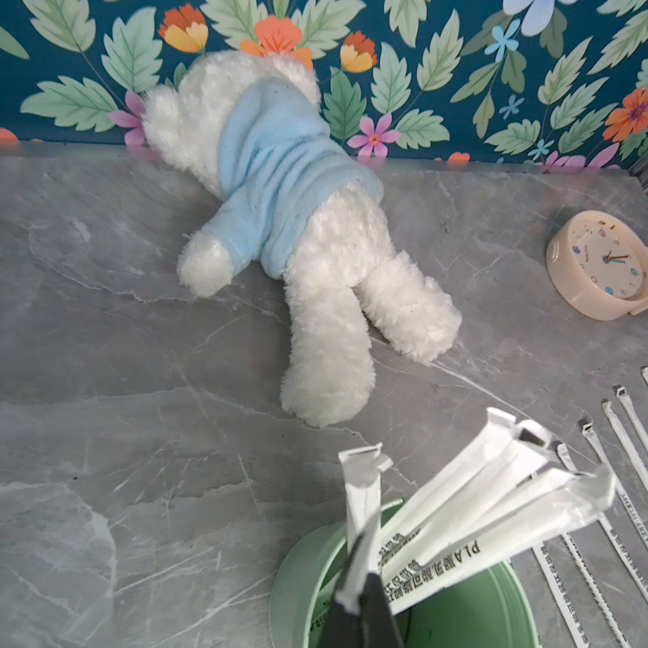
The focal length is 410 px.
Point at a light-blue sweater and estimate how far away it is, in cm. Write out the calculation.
Position in the image: (284, 167)
Opposite edges: (206, 230), (329, 130)
Apparent span = √((329 − 206)² + (230 − 130)²) = 159 px
True span ≈ 12.2 cm
Distance = focal length × true span / apparent span = 410 × 12.2 / 159 = 31.5 cm
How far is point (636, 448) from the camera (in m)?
0.433
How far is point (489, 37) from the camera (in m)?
0.411
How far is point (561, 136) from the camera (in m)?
0.544
